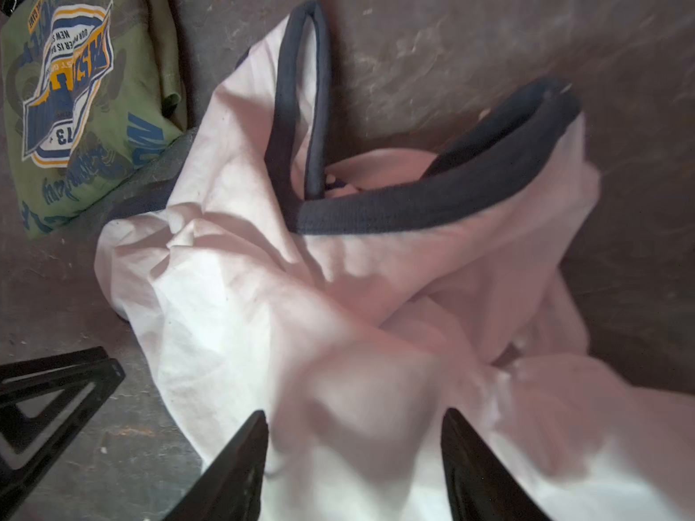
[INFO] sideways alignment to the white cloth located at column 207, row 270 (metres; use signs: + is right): -0.066
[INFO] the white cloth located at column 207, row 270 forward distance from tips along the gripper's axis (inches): 2.5
